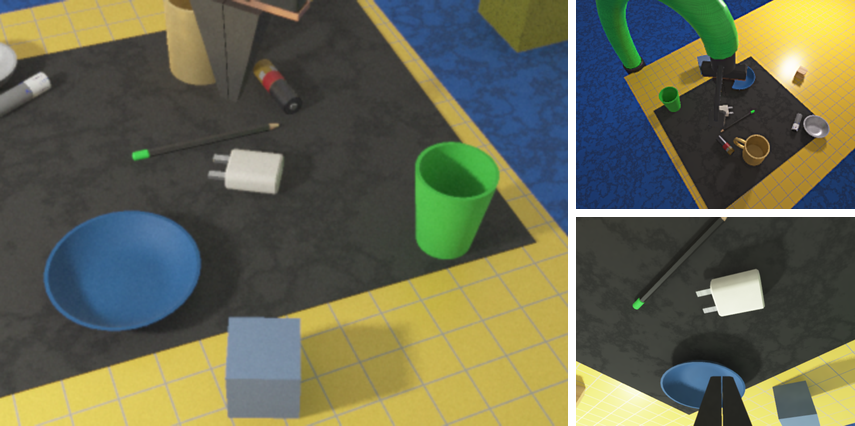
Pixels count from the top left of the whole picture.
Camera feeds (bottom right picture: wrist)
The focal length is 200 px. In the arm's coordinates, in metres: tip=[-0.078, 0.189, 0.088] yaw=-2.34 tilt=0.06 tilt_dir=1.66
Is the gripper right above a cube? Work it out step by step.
Cube: pixel (795, 405)
Where the gripper would land: (723, 310)
Error right in the image: about 0.111 m
Error up in the image: about -0.159 m
Image right, in the arm's axes = (cos(yaw), sin(yaw)) = (cos(-2.34), sin(-2.34)) = (-0.696, -0.718)
Image up, in the arm's axes = (-sin(yaw), cos(yaw)) = (0.718, -0.696)
Move = error right * image right + error up * image up = 0.111 * (-0.696, -0.718) + (-0.159) * (0.718, -0.696) = (-0.191, 0.031) m
Goal = tip + move = (-0.078, 0.189) + (-0.191, 0.031) = (-0.269, 0.220) m
Length of the move = sqrt((-0.191)^2 + 0.031^2) = 0.193 m
Lined up (within 0.02 m)? 0.193 >= 0.02, so no
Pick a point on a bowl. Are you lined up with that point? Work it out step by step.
Bowl: pixel (695, 381)
Where the gripper would land: (723, 310)
Error right in the image: about -0.041 m
Error up in the image: about -0.156 m
Image right, in the arm's axes = (cos(yaw), sin(yaw)) = (cos(-2.34), sin(-2.34)) = (-0.696, -0.718)
Image up, in the arm's axes = (-sin(yaw), cos(yaw)) = (0.718, -0.696)
Move = error right * image right + error up * image up = -0.041 * (-0.696, -0.718) + (-0.156) * (0.718, -0.696) = (-0.083, 0.138) m
Goal = tip + move = (-0.078, 0.189) + (-0.083, 0.138) = (-0.161, 0.327) m
Length of the move = sqrt((-0.083)^2 + 0.138^2) = 0.161 m
Lined up (within 0.02 m)? 0.161 >= 0.02, so no
